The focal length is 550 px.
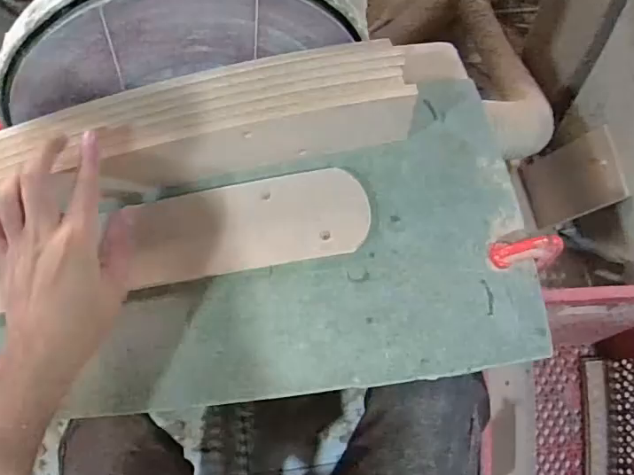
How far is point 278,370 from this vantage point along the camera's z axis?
1.214 feet

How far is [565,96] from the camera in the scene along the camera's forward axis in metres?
1.10

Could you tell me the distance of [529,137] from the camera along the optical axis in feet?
2.04

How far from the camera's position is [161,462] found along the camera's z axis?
54.3cm

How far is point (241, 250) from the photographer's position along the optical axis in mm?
393

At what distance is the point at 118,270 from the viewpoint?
33.1cm

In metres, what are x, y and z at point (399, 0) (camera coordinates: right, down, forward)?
(0.240, -0.576, 1.256)

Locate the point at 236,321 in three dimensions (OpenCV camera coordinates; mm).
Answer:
(-57, 59, 380)

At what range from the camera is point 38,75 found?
35.2cm

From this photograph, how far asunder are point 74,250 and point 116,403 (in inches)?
5.12

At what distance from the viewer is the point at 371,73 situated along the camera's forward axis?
1.254ft

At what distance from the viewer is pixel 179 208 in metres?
0.40

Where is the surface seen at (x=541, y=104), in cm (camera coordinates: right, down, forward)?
(34.1, -20.1, 74.2)
